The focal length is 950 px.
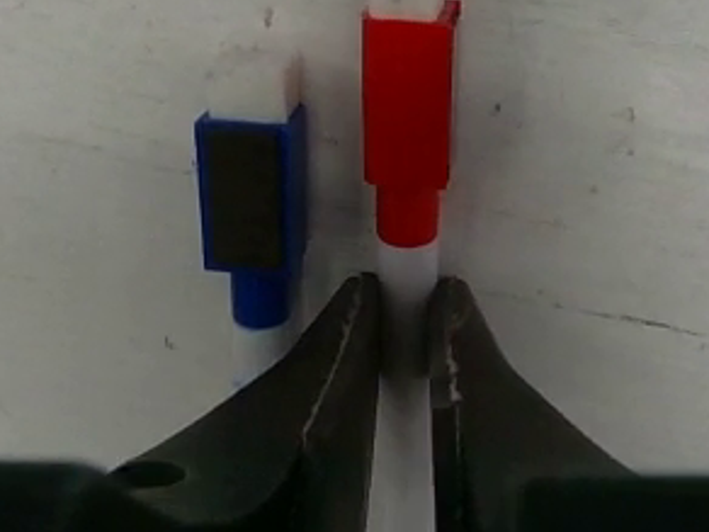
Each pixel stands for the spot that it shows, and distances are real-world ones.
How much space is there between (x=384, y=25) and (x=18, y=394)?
0.097 metres

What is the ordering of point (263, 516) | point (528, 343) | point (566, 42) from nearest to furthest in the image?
point (263, 516), point (566, 42), point (528, 343)

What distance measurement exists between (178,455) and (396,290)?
6.5 cm

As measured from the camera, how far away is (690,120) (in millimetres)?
129

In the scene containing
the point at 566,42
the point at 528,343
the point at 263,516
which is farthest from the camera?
the point at 528,343

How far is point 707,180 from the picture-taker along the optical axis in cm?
13.3

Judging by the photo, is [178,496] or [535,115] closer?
[178,496]

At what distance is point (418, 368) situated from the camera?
15.1 cm

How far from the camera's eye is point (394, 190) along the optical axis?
0.445 feet

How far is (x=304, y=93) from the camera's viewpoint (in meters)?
0.139

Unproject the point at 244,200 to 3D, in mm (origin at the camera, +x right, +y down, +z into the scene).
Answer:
(-15, -9, 135)

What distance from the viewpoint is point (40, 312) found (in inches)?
6.49

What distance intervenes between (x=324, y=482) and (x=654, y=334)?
3.00 inches

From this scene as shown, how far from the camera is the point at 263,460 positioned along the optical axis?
0.083 meters

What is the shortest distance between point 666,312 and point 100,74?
0.093m

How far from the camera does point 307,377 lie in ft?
0.345

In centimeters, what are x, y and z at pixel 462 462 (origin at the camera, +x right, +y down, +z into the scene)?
(0.9, 1.7, 8.2)

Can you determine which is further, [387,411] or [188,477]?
[387,411]

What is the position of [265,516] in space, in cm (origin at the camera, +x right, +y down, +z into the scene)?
(-0.6, 1.6, 6.4)

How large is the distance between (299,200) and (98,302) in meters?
0.043

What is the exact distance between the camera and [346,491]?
10.7 centimetres

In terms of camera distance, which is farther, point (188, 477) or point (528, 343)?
point (528, 343)

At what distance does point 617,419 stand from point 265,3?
86 millimetres
